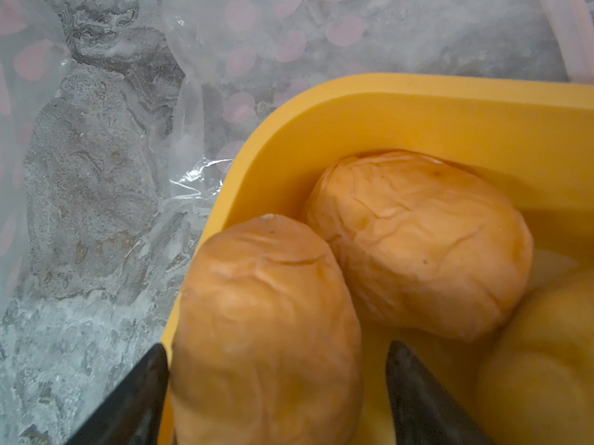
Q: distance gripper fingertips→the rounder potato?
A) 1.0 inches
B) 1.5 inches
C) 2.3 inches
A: C
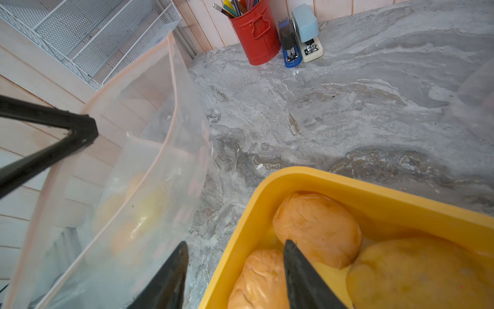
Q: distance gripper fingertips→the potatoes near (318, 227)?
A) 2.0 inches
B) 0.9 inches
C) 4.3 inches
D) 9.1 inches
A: C
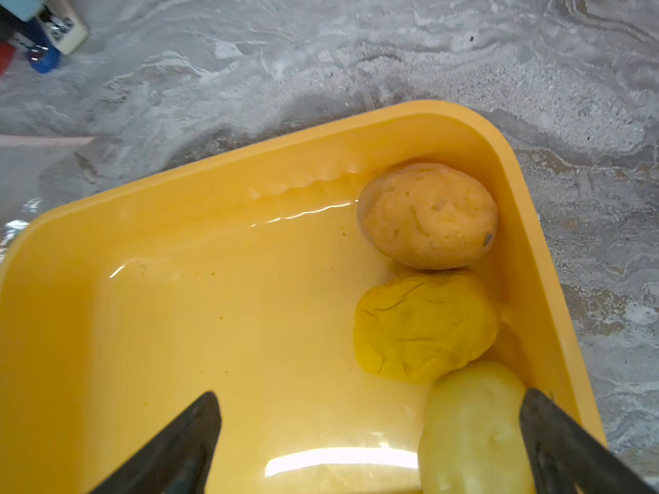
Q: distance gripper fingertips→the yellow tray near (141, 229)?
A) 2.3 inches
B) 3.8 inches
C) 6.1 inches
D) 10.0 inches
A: D
